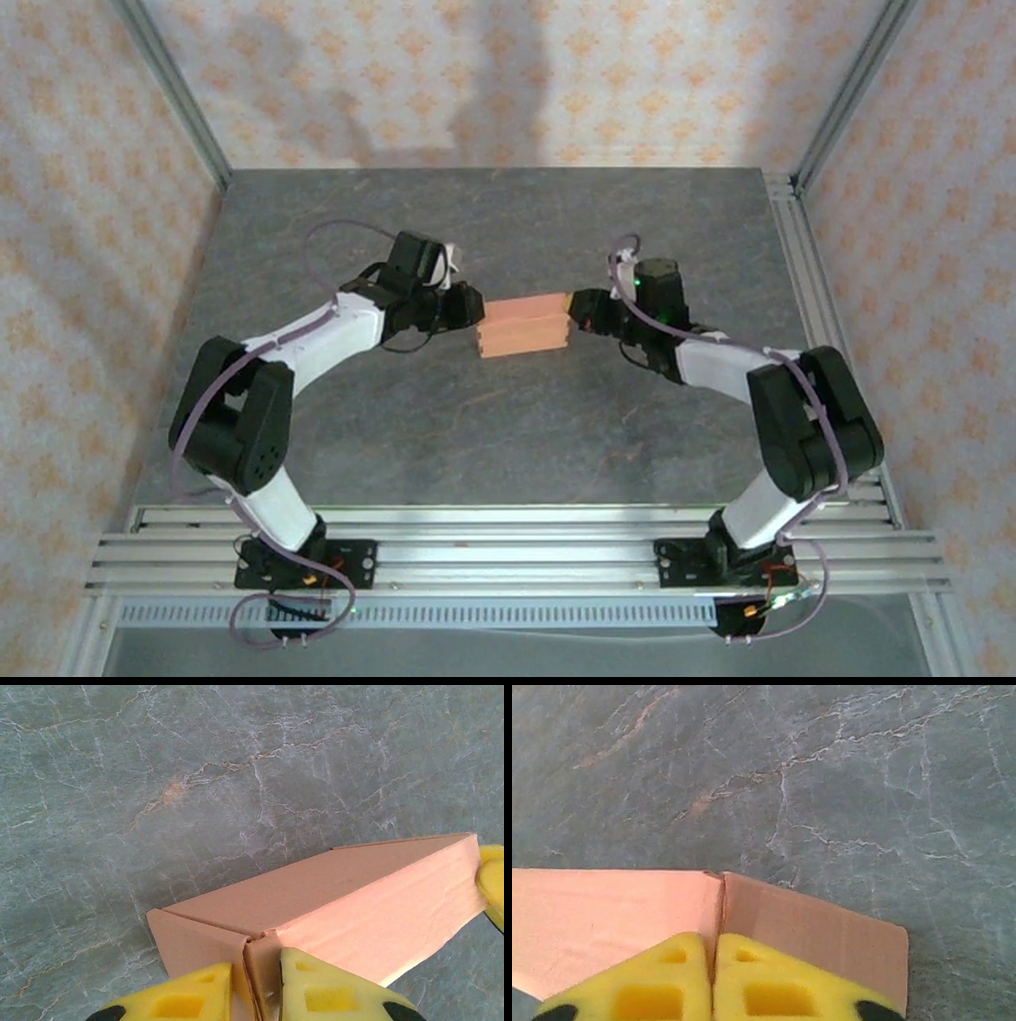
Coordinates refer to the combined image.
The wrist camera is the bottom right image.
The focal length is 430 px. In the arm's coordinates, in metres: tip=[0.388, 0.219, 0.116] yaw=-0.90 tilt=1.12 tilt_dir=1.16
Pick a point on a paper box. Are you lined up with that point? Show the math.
Paper box: at (597, 919)
Where the gripper would land if lowered vertically: (884, 973)
Gap right in the image ≈ -0.040 m
Gap up in the image ≈ 0.011 m
Image right, in the arm's axes = (cos(yaw), sin(yaw)) = (cos(-0.90), sin(-0.90)) = (0.622, -0.783)
Image up, in the arm's axes = (-sin(yaw), cos(yaw)) = (0.783, 0.622)
Move = gap right · image right + gap up · image up = -0.040 · (0.622, -0.783) + 0.011 · (0.783, 0.622) = (-0.016, 0.038) m
Goal = tip + move = (0.388, 0.219) + (-0.016, 0.038) = (0.372, 0.257) m
Length of the move = √((-0.016)² + 0.038²) = 0.041 m
Lined up (within 0.02 m)? 0.041 ≥ 0.02, so no
